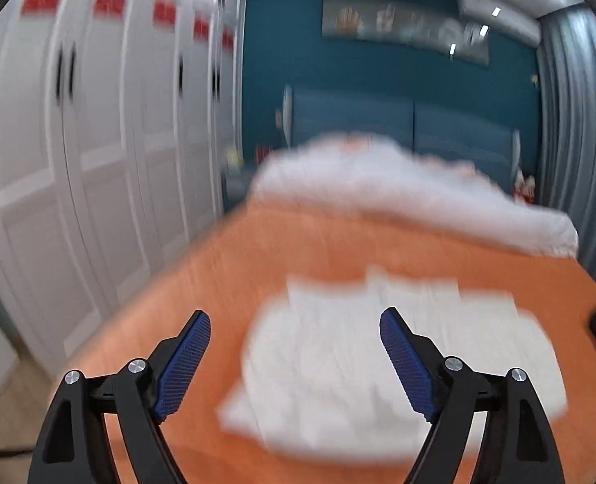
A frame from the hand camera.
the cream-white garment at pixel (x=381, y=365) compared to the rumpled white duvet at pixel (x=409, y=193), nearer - The cream-white garment.
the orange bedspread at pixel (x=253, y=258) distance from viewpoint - 0.684 m.
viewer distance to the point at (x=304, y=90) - 1.686 m.
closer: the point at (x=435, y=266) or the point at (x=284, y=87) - The point at (x=435, y=266).
